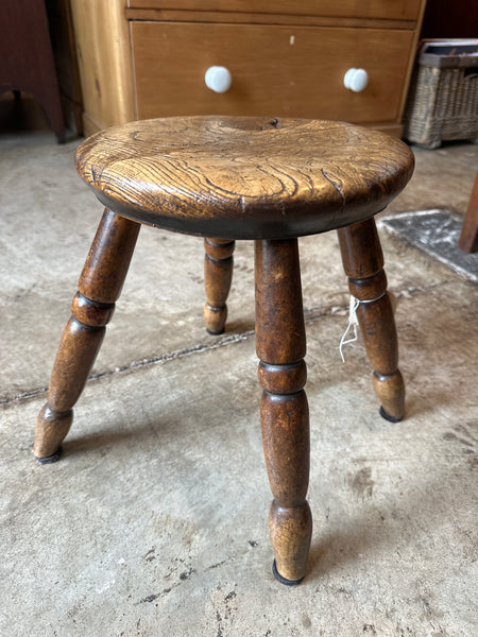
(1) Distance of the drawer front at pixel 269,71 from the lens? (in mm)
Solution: 1869 mm
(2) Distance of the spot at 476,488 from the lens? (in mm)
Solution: 861 mm
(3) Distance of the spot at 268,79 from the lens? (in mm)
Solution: 1880 mm
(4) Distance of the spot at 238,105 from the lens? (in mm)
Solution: 1878 mm
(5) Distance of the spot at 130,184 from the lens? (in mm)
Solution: 626 mm
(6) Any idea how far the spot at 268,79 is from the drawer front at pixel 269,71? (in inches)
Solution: 0.8 in
